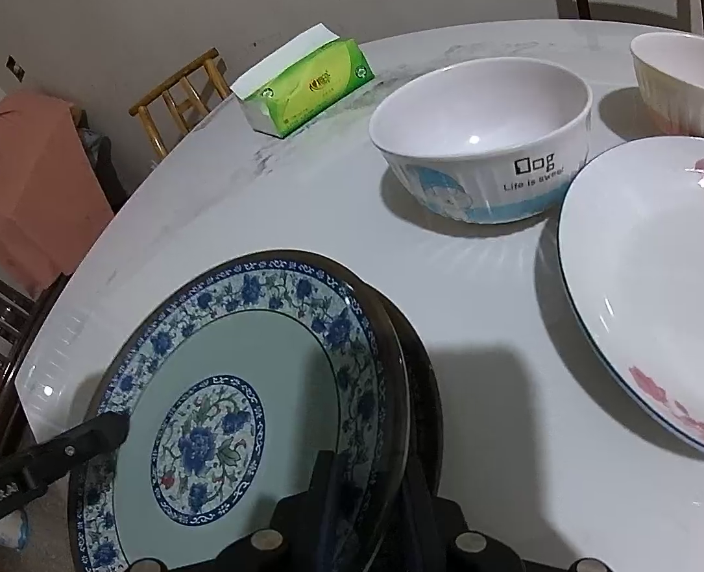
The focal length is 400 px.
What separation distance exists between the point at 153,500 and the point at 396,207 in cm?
21.5

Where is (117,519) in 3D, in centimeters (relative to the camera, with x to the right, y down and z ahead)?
(-12.5, 11.4, 15.4)

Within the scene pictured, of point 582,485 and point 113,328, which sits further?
point 113,328

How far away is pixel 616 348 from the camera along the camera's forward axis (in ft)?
0.381

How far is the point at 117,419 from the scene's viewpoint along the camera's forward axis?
0.184 meters

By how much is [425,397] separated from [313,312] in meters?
0.065

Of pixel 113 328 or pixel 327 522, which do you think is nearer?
pixel 327 522

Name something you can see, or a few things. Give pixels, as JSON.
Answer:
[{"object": "dog bowl", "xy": [482, 143]}]

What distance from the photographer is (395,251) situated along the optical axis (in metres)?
0.221

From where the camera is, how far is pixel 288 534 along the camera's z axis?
7.6 cm

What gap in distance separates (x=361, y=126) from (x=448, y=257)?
202 mm

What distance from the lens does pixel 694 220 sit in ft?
0.484

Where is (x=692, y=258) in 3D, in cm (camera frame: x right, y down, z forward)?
(16.0, -2.3, 13.9)

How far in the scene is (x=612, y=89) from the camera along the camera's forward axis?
0.814ft

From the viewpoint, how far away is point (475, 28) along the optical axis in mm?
448

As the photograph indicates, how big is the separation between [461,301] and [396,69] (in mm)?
362

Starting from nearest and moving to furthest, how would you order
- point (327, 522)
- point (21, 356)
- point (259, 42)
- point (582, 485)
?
point (327, 522)
point (582, 485)
point (259, 42)
point (21, 356)

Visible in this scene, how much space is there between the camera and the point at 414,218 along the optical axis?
0.762 feet
